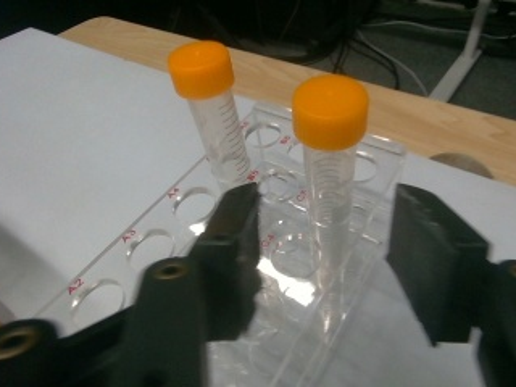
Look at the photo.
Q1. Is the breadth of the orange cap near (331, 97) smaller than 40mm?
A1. Yes

